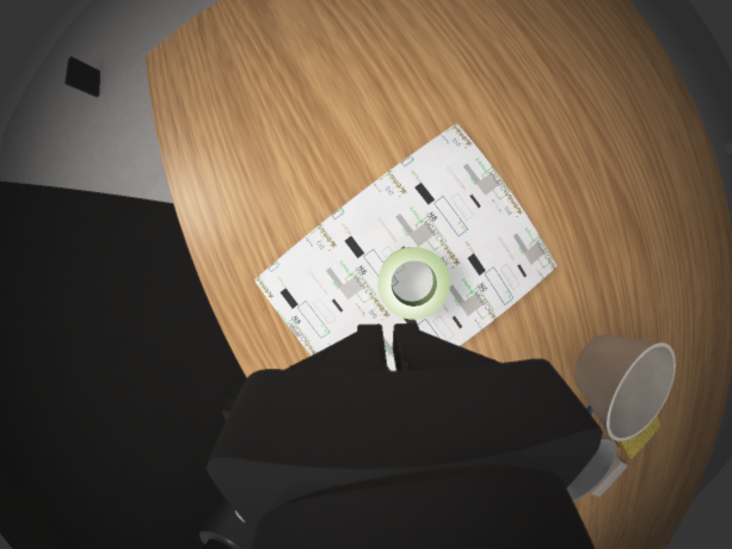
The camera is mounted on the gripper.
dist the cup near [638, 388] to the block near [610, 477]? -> 0.168 m
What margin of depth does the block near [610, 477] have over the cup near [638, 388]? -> 0.036 m
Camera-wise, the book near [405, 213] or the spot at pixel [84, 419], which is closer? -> the book near [405, 213]
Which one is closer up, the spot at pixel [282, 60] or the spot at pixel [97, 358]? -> the spot at pixel [282, 60]
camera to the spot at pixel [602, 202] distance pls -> 0.203 m
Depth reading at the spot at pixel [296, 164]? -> 0.225 m
